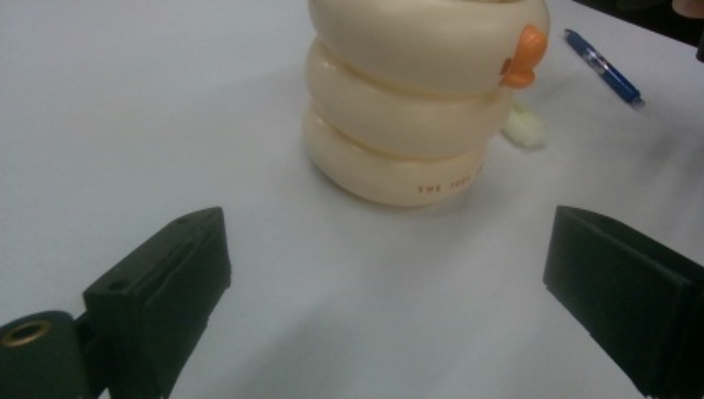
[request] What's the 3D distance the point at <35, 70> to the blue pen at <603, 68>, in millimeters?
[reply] About 457 mm.
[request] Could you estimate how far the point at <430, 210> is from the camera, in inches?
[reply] That's 7.6 in.
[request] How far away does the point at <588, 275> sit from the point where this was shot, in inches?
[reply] Around 3.0 in.
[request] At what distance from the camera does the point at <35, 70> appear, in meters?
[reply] Looks like 0.226 m.
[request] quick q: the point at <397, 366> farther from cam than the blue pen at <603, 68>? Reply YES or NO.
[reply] NO.
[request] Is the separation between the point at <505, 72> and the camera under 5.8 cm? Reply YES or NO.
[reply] NO.
